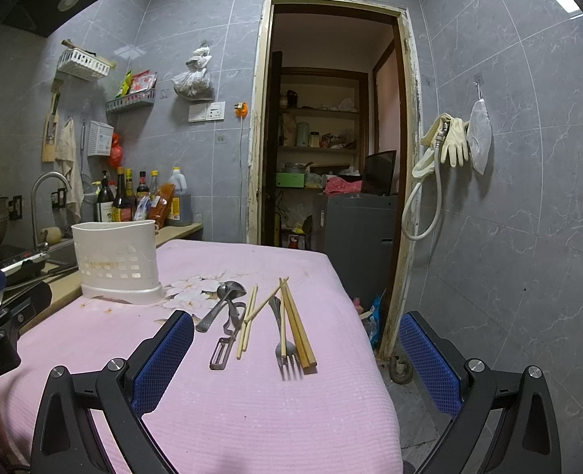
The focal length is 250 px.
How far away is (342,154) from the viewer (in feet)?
7.201

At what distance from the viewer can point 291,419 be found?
0.163 meters

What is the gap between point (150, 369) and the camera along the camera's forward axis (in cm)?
6.5

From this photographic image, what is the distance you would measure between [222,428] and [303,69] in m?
2.542

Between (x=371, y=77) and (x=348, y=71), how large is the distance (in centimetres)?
23.7

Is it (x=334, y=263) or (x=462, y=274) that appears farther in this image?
(x=334, y=263)

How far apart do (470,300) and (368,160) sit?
1329 millimetres

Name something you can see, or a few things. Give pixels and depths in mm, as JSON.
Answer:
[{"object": "floor", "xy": [424, 406], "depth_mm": 797}, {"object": "peeler", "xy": [225, 344], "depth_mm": 265}, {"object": "metal spoon", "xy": [221, 304], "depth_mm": 365}, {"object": "fork", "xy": [291, 351], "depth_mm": 254}, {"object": "doorway", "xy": [328, 134], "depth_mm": 2176}]

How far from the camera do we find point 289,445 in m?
0.136

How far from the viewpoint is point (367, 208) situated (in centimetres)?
137.6

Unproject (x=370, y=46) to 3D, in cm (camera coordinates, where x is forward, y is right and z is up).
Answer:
(166.2, 71.3, 176.1)

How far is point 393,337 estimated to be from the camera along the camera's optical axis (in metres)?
1.152

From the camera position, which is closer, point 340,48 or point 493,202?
point 493,202

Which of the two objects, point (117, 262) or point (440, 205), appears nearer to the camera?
point (117, 262)

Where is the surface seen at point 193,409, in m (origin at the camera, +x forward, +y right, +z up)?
(0.160, -0.085, -0.147)

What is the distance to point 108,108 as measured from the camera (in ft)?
2.719

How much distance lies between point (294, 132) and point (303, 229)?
0.933 meters

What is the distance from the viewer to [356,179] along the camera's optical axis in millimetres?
2041
